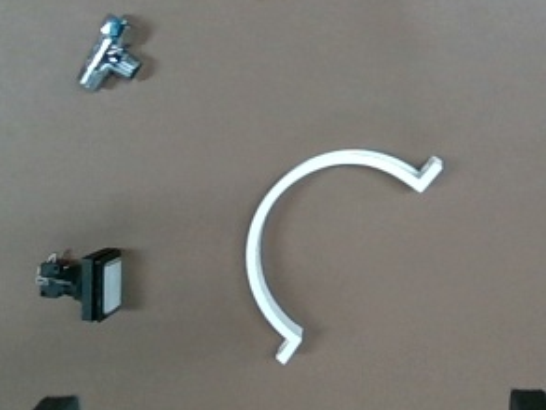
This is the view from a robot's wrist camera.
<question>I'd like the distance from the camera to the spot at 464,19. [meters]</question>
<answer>Depth: 0.525 m.</answer>
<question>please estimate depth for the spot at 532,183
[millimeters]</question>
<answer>That's 544 mm.</answer>
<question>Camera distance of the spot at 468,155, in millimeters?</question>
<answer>545 mm.</answer>
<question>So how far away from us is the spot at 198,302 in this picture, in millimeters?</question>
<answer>Maybe 593 mm.</answer>
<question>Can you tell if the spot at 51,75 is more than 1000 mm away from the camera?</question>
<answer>no</answer>
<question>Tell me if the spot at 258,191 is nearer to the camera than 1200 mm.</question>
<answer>yes</answer>
